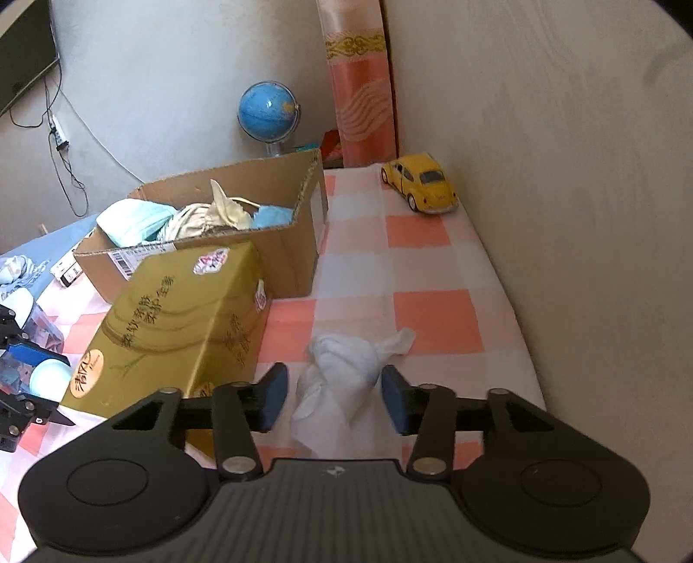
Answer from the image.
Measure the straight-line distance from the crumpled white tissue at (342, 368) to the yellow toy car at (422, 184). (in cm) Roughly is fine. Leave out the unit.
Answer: 22
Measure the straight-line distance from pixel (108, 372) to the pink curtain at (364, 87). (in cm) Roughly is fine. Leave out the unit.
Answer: 77
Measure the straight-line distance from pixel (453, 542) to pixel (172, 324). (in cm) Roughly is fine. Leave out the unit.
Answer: 16
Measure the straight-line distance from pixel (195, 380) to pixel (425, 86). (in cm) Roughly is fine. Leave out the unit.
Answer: 47
